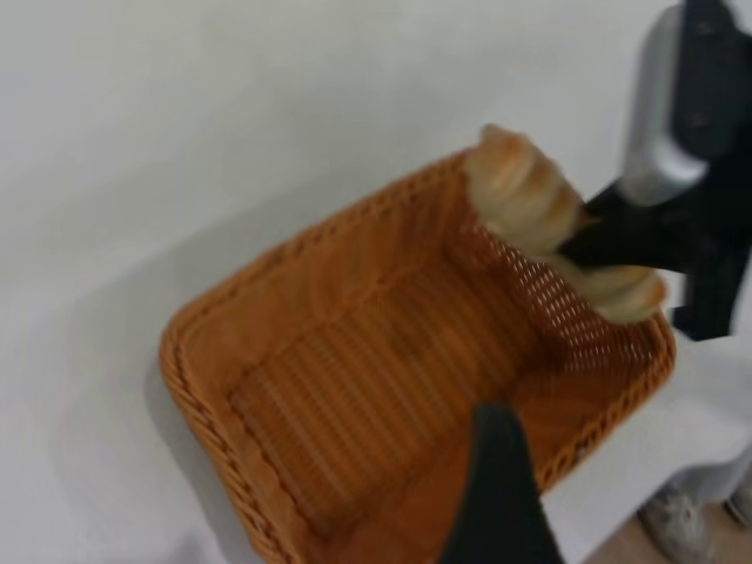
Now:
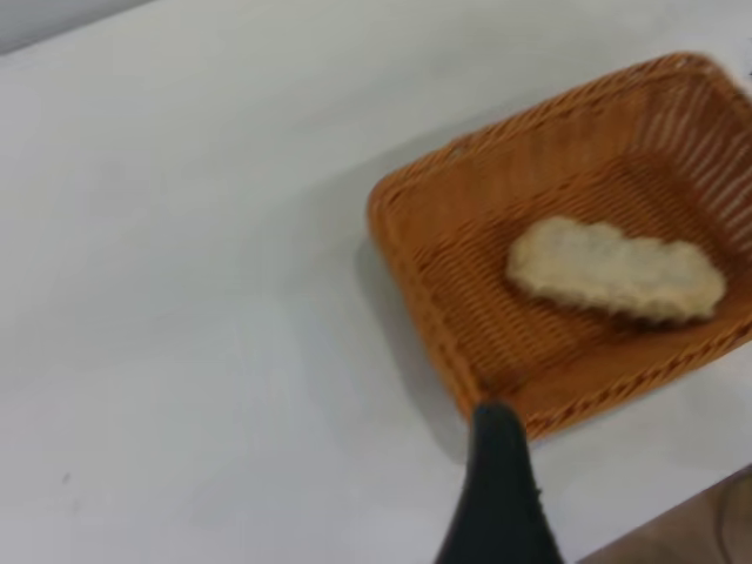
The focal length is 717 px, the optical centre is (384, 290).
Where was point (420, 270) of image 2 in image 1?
[226, 400]
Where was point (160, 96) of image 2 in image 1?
out of view
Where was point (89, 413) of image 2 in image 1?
out of view
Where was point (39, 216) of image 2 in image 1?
out of view
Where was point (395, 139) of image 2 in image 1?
[184, 228]
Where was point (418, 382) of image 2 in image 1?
[238, 535]
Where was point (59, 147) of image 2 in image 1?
out of view
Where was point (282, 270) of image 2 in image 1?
[48, 415]
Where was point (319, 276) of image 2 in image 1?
[99, 416]
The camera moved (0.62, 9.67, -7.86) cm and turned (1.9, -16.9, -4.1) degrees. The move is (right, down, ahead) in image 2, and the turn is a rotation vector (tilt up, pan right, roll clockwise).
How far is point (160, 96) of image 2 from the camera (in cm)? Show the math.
Match in image 1: out of view, so can't triangulate
Depth by eye ≈ 61.2 cm
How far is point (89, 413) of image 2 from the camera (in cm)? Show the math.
Match in image 1: out of view, so can't triangulate
Depth by eye ≈ 51.2 cm
